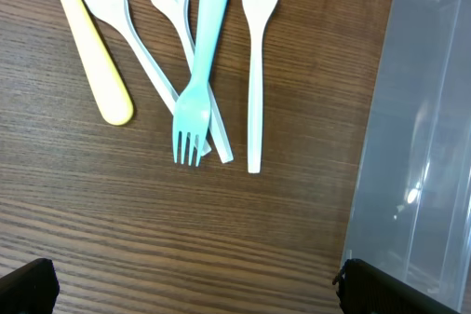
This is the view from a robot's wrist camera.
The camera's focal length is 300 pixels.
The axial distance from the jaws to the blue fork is 133 millimetres.
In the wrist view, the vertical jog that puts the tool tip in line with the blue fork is 20 millimetres up.
